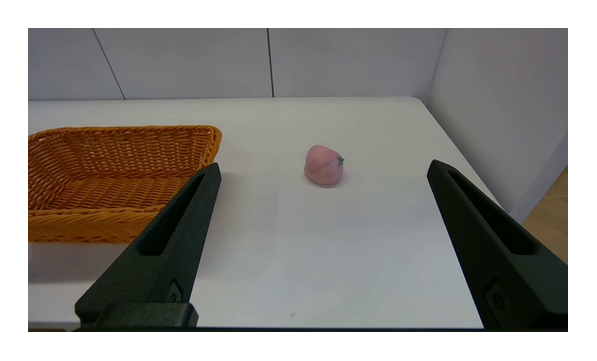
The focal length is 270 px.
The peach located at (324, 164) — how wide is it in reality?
Best guess: 5.5 centimetres.
